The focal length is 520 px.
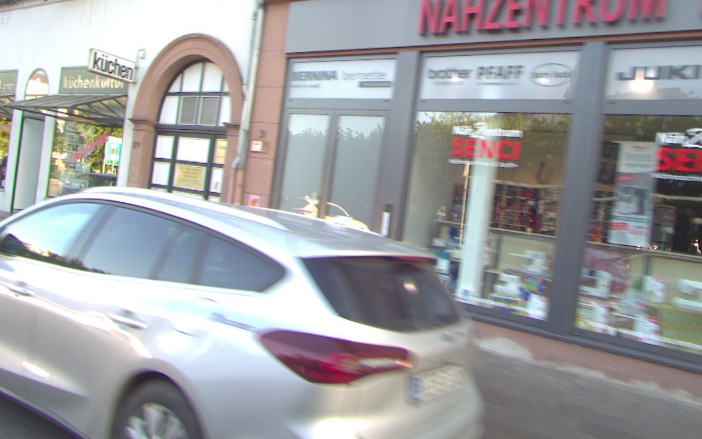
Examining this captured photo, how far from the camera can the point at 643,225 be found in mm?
5827

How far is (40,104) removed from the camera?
11.5m

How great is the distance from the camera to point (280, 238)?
2.54 m

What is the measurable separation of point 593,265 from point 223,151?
6.35 meters

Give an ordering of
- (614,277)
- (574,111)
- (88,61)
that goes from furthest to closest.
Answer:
(88,61) > (614,277) > (574,111)

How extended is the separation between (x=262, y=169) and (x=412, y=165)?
8.94 feet

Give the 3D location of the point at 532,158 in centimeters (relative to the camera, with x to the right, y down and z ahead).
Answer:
(335, -108, 931)

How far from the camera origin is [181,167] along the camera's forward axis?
33.0ft

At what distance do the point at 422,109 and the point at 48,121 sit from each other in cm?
974

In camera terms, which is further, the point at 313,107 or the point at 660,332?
the point at 313,107

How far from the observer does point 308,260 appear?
2.38 meters

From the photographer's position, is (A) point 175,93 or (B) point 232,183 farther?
(A) point 175,93

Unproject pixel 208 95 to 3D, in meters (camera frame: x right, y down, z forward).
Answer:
(-2.55, -2.17, 9.79)

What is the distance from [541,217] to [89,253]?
740 centimetres

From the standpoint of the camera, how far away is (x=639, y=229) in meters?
5.85

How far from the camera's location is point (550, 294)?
6935 mm

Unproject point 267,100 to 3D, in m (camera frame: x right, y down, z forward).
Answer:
(-1.30, -1.81, 8.47)

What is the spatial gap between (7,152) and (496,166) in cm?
1500

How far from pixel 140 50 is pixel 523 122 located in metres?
7.48

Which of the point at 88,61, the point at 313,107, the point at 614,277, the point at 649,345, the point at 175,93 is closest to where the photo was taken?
the point at 649,345

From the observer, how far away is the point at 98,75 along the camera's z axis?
10.1 meters

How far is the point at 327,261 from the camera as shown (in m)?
2.39

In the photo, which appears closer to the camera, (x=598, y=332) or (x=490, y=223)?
(x=598, y=332)
